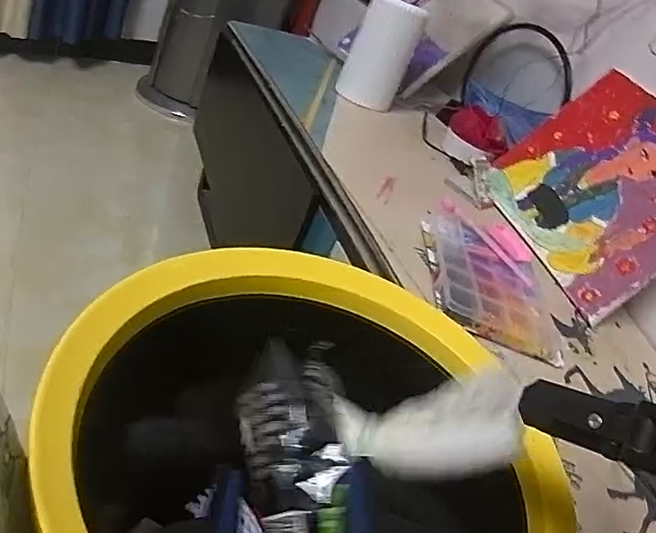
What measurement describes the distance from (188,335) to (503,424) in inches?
6.87

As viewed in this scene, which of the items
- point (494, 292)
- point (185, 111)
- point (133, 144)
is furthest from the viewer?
point (185, 111)

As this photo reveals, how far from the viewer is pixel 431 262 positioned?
55.8cm

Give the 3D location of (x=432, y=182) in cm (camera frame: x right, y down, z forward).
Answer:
(14.3, -11.8, 75.1)

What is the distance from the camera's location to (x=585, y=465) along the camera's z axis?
0.417m

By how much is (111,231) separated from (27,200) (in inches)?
8.53

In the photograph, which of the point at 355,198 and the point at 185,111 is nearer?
the point at 355,198

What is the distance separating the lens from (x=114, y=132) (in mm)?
1440

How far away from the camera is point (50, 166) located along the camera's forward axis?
1217 mm

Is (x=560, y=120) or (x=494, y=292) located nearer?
(x=494, y=292)

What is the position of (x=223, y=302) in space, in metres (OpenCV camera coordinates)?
(-0.059, 0.020, 0.310)

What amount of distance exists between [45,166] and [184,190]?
1.161ft

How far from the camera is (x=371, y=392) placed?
0.352 m

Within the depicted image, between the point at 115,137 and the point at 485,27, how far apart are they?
0.995 m

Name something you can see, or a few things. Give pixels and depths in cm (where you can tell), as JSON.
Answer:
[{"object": "liner", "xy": [433, 432], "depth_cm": 23.2}, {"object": "dark snack wrapper", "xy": [275, 410]}, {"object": "yellow-rimmed black trash bin", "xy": [73, 410], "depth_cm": 20.4}]

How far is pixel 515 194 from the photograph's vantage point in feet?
2.476

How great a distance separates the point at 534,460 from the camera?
281 millimetres

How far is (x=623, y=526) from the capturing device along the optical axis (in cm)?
37.7
